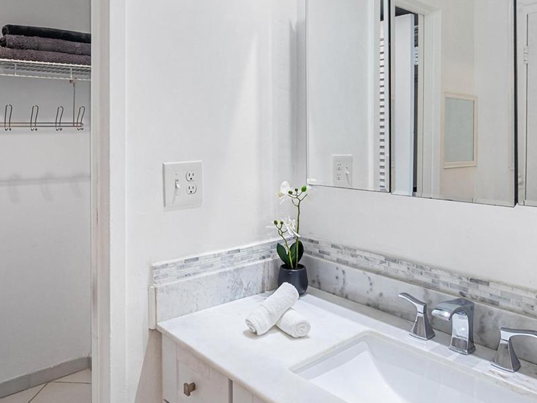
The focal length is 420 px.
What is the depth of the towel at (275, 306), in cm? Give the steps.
Edge pixels: (248, 330), (295, 287)
Physical size: about 17.6 cm
Size in the image = sqrt((295 - 248)^2 + (330 - 287)^2) = 64 px
Depth = focal length * physical size / size in the image = 420 * 17.6 / 64 = 115.5 cm
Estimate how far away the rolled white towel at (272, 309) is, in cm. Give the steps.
Edge pixels: (248, 329), (294, 286)
Physical size: about 17.7 cm
Size in the image = sqrt((294 - 248)^2 + (329 - 286)^2) = 63 px
Depth = focal length * physical size / size in the image = 420 * 17.7 / 63 = 118.0 cm
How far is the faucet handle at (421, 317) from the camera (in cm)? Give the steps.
Edge pixels: (409, 293), (423, 340)
Physical size: about 13.2 cm
Size in the image = sqrt((423 - 409)^2 + (340 - 293)^2) = 49 px
Depth = focal length * physical size / size in the image = 420 * 13.2 / 49 = 113.1 cm
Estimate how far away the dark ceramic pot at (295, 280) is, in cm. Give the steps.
Edge pixels: (300, 263), (300, 296)
Physical size: about 11.3 cm
Size in the image = 296 - 263 = 33 px
Depth = focal length * physical size / size in the image = 420 * 11.3 / 33 = 143.8 cm
